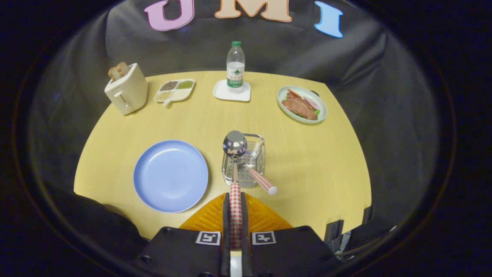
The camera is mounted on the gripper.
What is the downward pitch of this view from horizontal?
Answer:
Approximately 58°
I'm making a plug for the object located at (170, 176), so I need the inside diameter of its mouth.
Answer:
Approximately 197 mm
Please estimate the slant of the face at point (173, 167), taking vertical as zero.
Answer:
Approximately 86°
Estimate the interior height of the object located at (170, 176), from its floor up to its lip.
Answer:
Approximately 22 mm
